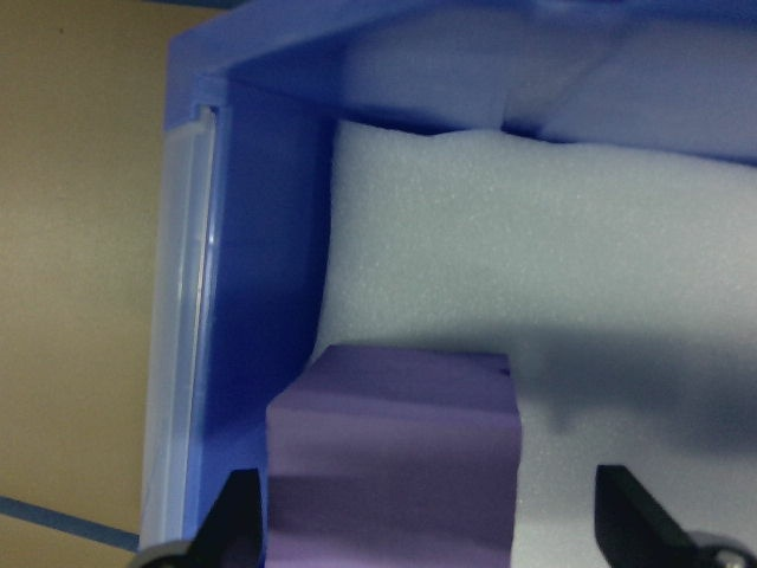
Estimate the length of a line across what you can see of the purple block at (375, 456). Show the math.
Real size ≈ 5.8 cm
Opposite edges: (267, 456), (518, 458)
Size in pixels = √((518 − 267)² + (458 − 456)²) = 251 px
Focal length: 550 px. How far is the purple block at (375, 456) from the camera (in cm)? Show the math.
Distance from the camera = focal length × real size / size in pixels = 550 × 5.8 / 251 = 12.7 cm
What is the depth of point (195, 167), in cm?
14.4
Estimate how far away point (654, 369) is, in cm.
17.4
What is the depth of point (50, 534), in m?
0.256
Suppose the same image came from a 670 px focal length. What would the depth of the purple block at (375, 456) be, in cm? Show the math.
Distance from the camera = focal length × real size / size in pixels = 670 × 5.8 / 251 = 15.5 cm
